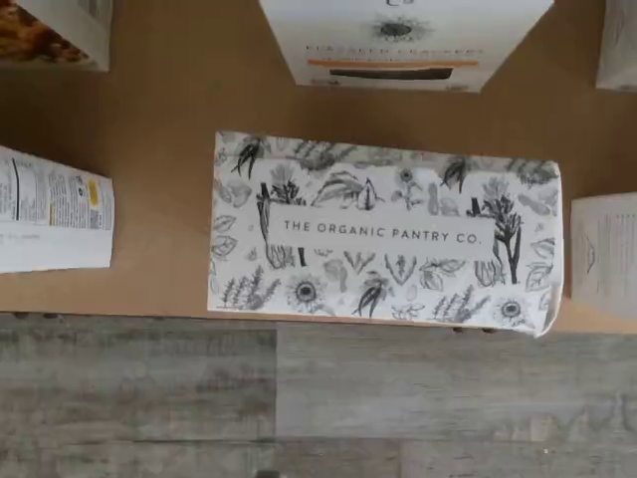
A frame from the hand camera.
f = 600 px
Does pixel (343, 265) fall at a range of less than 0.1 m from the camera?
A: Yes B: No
B

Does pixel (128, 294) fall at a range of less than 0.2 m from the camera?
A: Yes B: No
B

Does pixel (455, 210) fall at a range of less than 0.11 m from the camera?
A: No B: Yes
A

